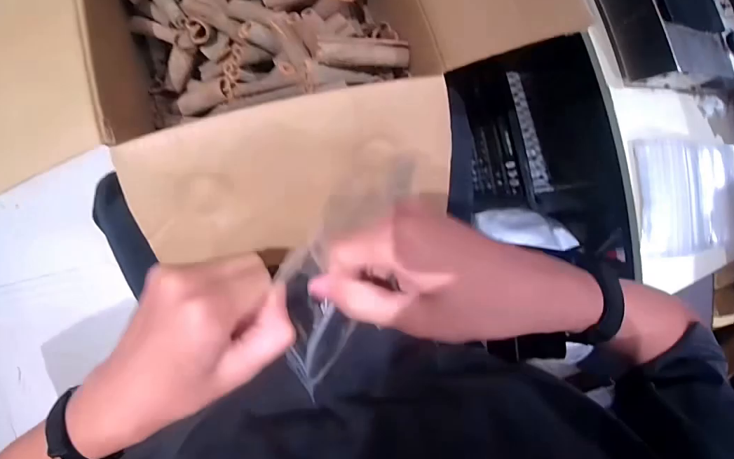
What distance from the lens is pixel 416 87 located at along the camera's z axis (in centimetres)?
39.9

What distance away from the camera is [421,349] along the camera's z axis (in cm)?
33.6

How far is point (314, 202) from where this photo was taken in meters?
0.41

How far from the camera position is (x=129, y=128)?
477 millimetres

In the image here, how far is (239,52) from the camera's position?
49.3 centimetres

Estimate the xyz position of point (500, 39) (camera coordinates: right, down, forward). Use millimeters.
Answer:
(126, -172, 351)

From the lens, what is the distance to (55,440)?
0.664ft

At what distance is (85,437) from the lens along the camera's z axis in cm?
20.3

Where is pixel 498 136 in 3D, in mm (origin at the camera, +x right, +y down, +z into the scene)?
(236, -168, 732)

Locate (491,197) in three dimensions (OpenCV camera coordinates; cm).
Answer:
(24.5, -6.8, 82.5)

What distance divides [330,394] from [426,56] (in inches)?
13.73

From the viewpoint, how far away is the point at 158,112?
54.9 cm

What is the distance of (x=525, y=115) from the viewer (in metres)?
0.94
